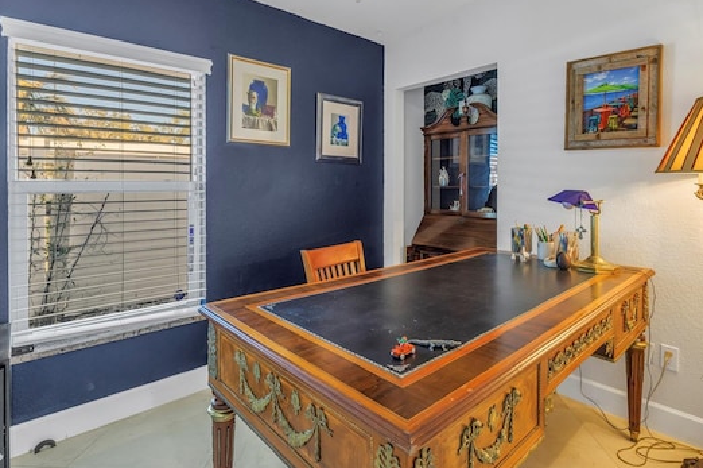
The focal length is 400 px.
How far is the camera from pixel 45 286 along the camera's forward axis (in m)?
2.07

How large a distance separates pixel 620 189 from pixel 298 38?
230 centimetres

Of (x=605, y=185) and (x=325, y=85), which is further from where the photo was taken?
(x=325, y=85)

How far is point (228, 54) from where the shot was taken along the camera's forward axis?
254 centimetres

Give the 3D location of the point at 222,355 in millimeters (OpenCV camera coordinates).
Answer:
(-424, 400, 1322)

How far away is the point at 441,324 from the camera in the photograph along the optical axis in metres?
1.19

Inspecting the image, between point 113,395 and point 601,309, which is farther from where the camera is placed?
point 113,395

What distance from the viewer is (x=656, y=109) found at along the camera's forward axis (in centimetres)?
190

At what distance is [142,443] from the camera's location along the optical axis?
2.02 metres

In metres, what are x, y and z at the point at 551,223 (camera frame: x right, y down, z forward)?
(1.20, -0.07, 2.36)

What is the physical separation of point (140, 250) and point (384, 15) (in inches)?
90.3

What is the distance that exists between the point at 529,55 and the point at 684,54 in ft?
2.54

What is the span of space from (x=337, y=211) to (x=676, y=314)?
2204mm

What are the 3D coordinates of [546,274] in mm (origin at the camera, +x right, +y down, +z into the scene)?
(896, 185, 1819)

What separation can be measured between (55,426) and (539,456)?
7.85 ft

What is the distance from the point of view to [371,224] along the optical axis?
3451 mm

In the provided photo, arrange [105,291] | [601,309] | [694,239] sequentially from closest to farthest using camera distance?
1. [601,309]
2. [694,239]
3. [105,291]

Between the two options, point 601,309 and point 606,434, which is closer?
point 601,309

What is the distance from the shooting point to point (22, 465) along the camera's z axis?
186 centimetres

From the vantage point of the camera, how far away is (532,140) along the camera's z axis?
7.92ft

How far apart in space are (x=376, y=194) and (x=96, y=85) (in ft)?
6.98

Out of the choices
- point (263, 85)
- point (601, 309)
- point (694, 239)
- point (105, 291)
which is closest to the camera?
point (601, 309)

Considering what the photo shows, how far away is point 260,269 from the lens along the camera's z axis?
2.78m
